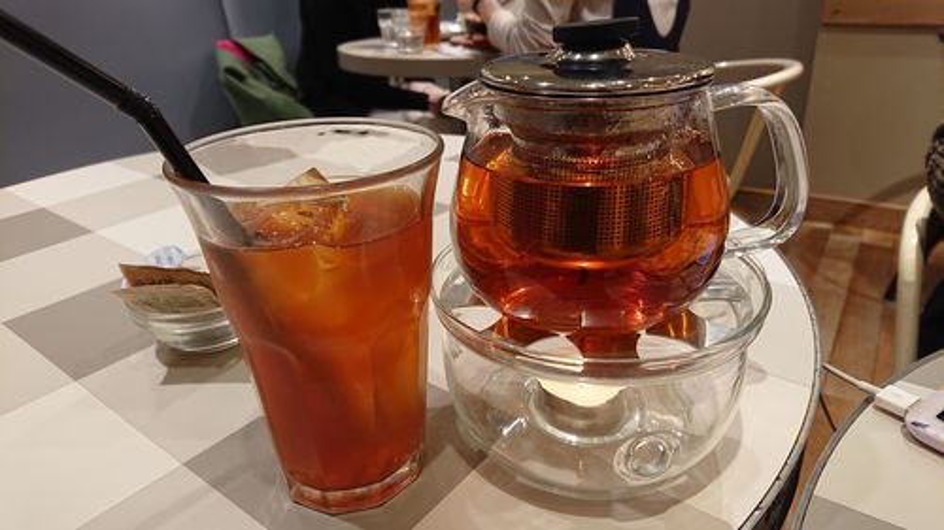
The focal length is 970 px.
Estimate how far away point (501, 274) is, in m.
0.427
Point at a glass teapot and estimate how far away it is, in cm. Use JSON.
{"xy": [606, 182], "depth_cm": 40.0}
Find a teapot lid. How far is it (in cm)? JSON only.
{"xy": [597, 65], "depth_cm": 38.7}
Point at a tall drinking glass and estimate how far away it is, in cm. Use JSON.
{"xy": [327, 293], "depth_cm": 37.2}
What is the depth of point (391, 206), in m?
0.372
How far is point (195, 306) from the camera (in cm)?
48.8
